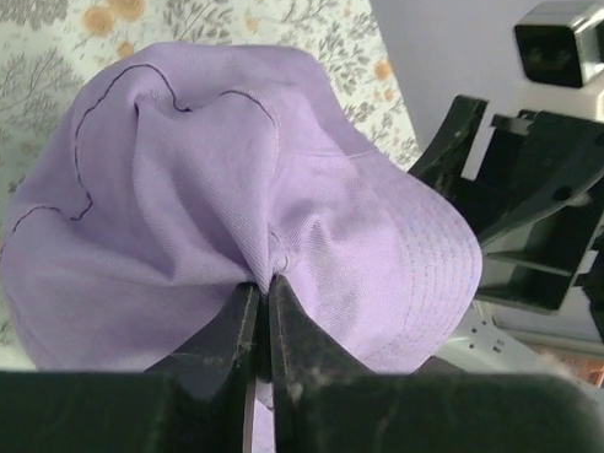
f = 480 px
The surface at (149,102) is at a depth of 14.8 cm.
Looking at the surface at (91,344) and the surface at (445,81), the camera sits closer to the surface at (91,344).
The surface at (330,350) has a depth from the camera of 8.8 cm.
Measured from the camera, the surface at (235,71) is 17.9 cm away.
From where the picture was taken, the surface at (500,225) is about 24.4 cm away.
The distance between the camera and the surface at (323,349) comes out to 8.8 cm.
